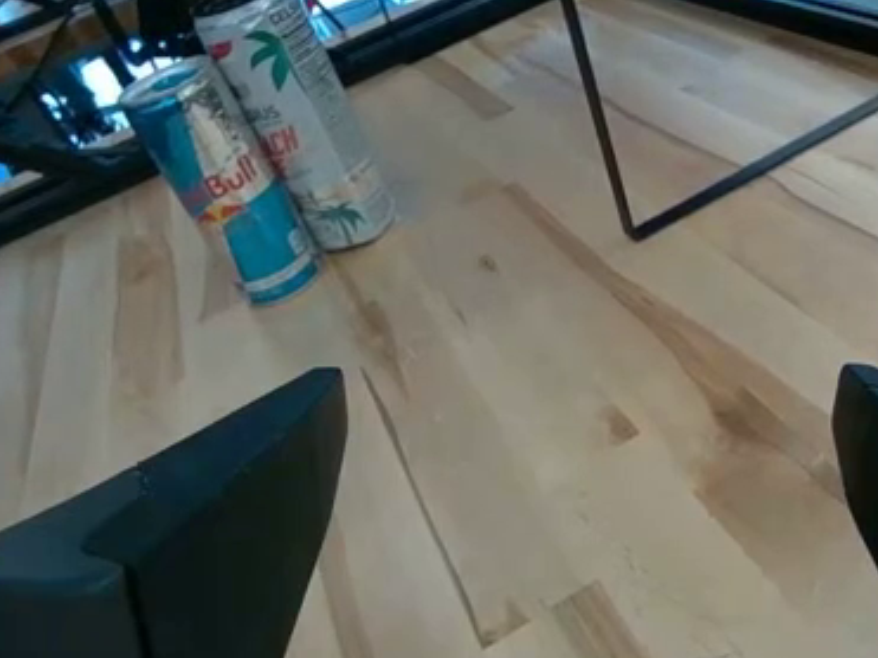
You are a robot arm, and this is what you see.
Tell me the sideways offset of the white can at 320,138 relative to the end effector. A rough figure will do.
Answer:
left by 5 in
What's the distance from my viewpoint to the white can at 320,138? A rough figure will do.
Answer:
17 in
